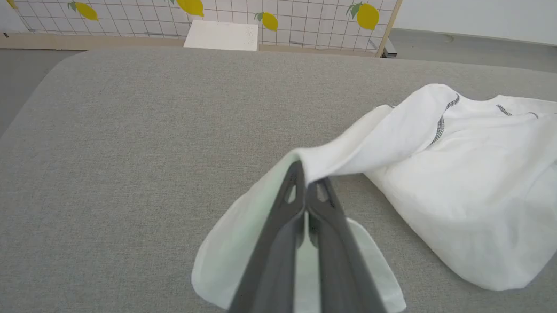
i need the depth for point (194, 310)
I need it in cm.
Answer: 23.0 centimeters
The garment at (489, 181) — depth? I need it in cm.
Answer: 25.5 centimeters
Point (402, 193) and the garment at (489, 181): distance? I need it in cm.
Answer: 9.6 centimeters
For this image, determine the depth of point (450, 299). I need it in cm.
Answer: 24.1 centimeters
Point (16, 76) or point (442, 212), farther from camera?
Answer: Point (16, 76)
Is point (497, 88) further away from the camera than point (419, 247)?
Answer: Yes
For this image, determine the depth of point (402, 193). I need it in cm.
Answer: 25.8 centimeters
